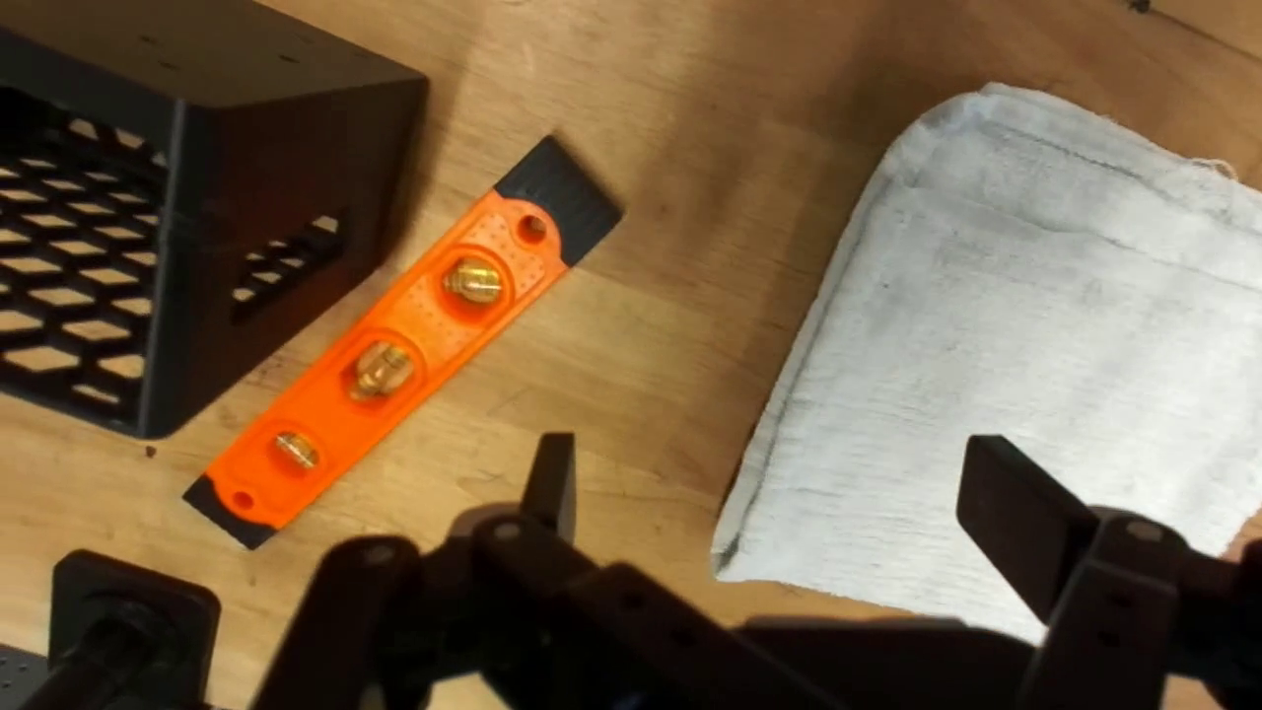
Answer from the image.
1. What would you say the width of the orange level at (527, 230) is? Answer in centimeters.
I'd estimate 3.9 cm.
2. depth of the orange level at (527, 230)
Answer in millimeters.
That's 267 mm.
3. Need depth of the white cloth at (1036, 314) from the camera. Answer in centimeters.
Somewhere near 27.2 cm.
